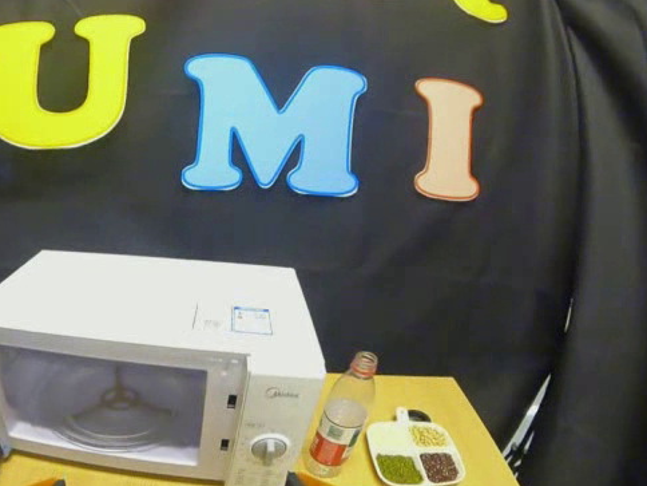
Q: Looking from the camera, how much further away is the point at <35, 83> than the white box-shaped microwave oven at <149, 352> in inches? Just the number.
A: 9.0
Q: Looking from the camera, how much further away is the point at <309, 265> than the point at <316, 398> in inches? Just the number.
A: 18.1
Q: Looking from the camera, how much further away is the point at <500, 356> than the point at <80, 91> in inches? Just the number.
A: 13.3
Q: Range to the point at <409, 43> in inches? Just the number.
A: 32.3
Q: Give me the depth of the point at <507, 205>. Measure in inches. Just the number.
A: 36.8
Q: Distance between the point at <35, 83> and the white box-shaped microwave oven at <149, 352> please
Measure in inches. Just the number.
A: 24.7
